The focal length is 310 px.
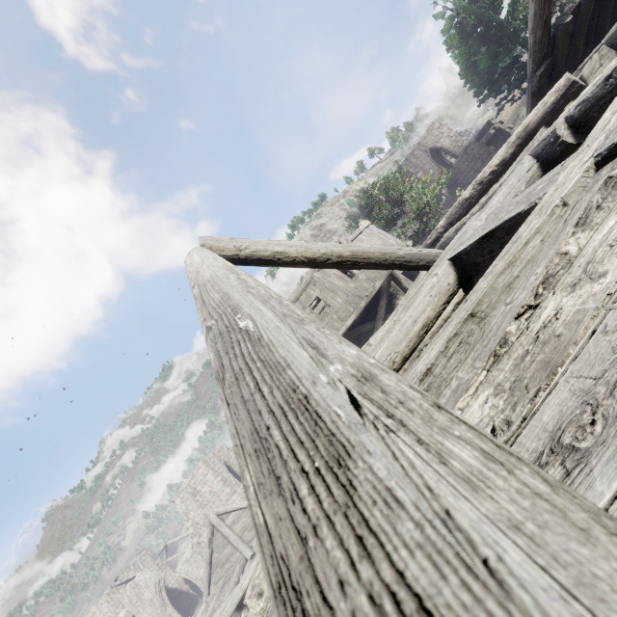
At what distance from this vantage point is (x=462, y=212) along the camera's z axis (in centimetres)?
809

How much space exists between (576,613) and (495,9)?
29.8 metres

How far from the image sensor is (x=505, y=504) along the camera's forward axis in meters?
0.31

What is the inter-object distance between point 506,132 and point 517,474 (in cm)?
3329

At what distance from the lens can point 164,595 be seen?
27031mm

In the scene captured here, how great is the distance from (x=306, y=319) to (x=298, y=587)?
2.22 feet

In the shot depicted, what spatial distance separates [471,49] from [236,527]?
35.4m

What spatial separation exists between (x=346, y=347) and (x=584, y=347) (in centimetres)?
103

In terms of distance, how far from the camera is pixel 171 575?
31.7 meters

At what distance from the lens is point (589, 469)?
83cm

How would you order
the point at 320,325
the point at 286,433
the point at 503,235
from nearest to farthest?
the point at 286,433
the point at 320,325
the point at 503,235

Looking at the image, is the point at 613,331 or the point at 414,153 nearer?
the point at 613,331

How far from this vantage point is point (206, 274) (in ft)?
7.47

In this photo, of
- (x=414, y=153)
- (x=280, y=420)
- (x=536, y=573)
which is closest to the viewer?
(x=536, y=573)

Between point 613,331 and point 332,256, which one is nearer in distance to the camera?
point 613,331

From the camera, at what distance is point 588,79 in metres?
6.36

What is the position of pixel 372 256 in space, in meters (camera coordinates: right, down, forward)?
(1.18, -0.95, 5.67)

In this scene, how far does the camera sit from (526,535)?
0.92ft

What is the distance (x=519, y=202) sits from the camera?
306 centimetres

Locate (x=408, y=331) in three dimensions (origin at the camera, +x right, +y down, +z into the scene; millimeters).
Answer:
(1367, 310, 4227)

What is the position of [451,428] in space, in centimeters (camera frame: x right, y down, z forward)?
(20, 17, 44)

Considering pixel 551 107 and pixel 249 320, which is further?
pixel 551 107

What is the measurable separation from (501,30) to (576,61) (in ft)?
54.2
